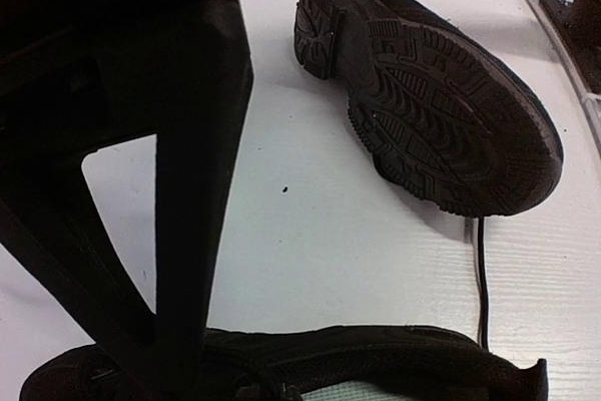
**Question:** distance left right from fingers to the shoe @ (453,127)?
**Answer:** 97 millimetres right

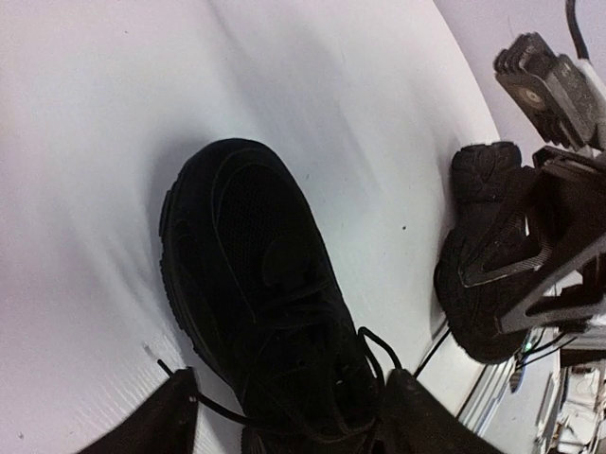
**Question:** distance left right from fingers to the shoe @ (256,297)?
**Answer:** 19 millimetres left

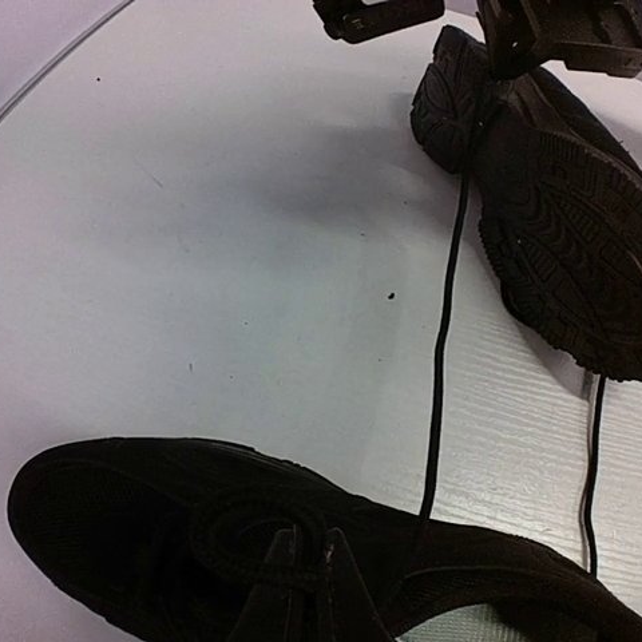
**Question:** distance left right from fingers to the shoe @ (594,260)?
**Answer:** 140 millimetres right

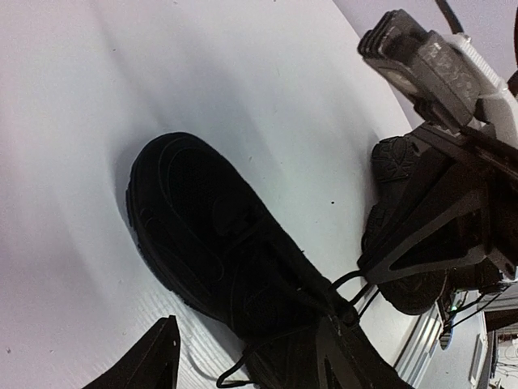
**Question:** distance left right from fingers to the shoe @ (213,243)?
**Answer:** 24 millimetres left

